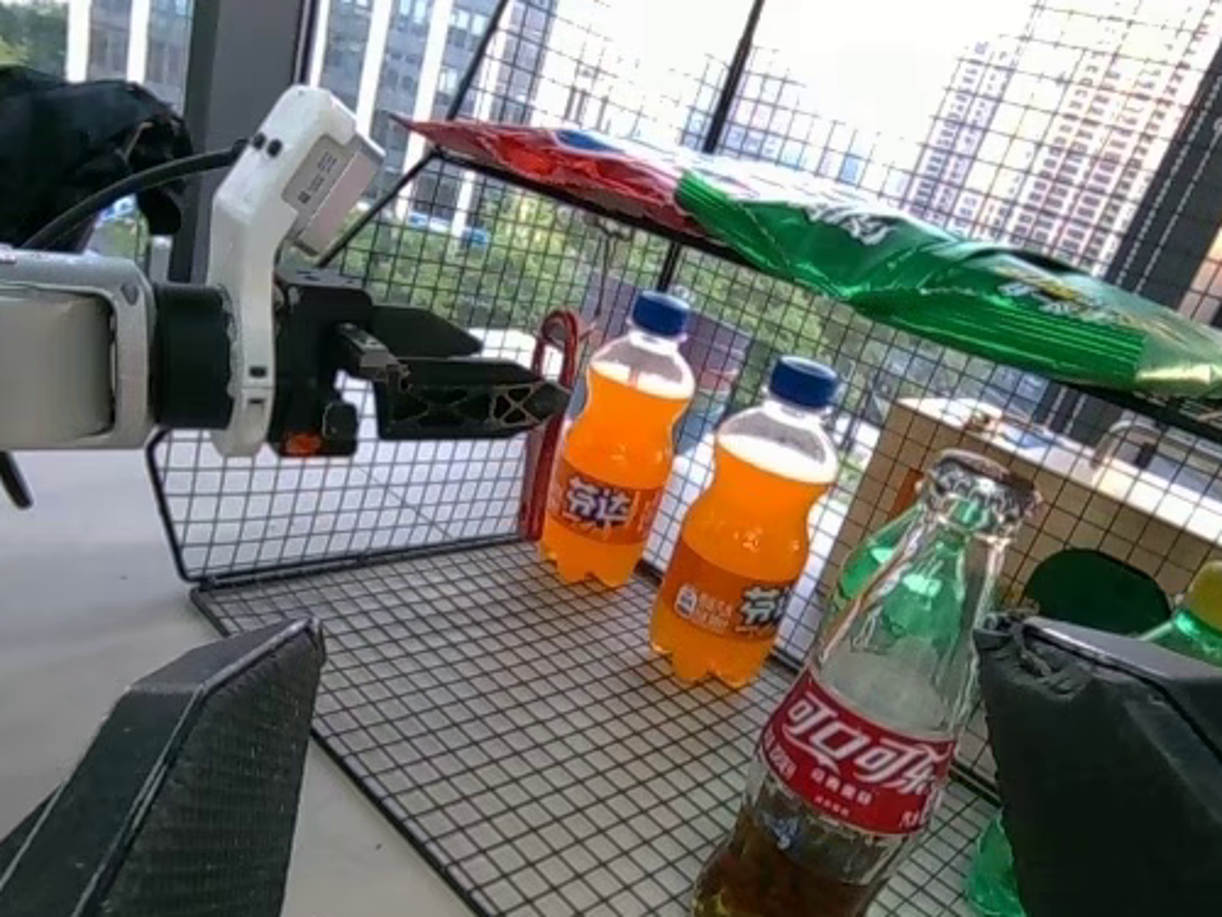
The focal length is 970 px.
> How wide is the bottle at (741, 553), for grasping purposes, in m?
~0.05 metres
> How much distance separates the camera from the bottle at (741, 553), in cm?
~44 centimetres
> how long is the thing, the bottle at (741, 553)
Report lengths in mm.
~157 millimetres
